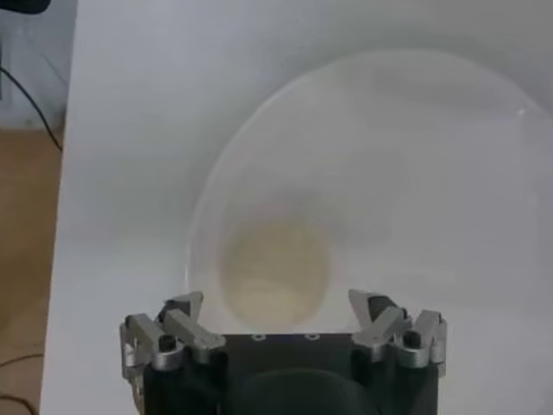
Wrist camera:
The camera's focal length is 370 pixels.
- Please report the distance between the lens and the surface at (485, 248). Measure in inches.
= 11.8
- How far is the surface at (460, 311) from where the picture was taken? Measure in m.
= 0.301
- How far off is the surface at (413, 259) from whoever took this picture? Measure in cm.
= 29.2
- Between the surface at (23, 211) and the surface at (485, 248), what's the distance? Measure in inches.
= 40.3
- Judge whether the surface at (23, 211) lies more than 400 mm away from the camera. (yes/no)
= yes
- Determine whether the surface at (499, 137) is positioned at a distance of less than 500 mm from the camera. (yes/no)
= yes
